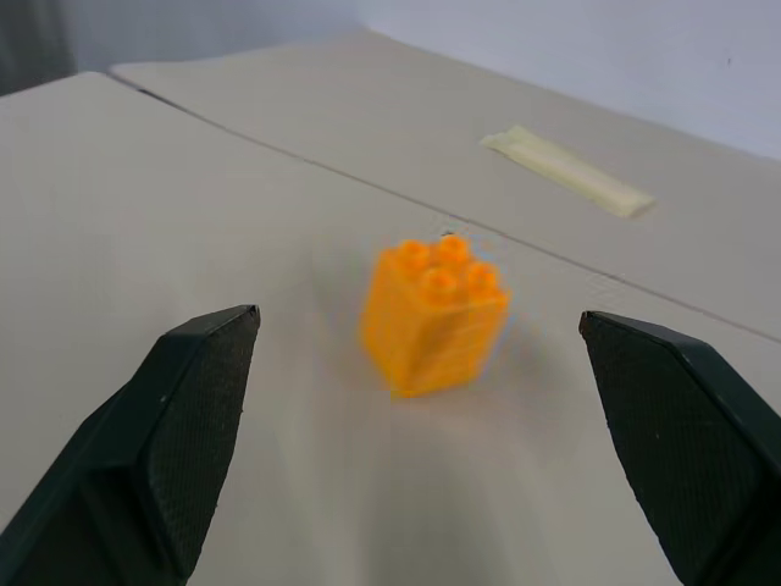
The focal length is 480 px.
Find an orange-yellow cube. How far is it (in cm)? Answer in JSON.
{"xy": [432, 315], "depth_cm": 14.0}
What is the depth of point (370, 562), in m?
0.111
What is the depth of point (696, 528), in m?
0.066
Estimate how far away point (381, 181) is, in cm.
27.1
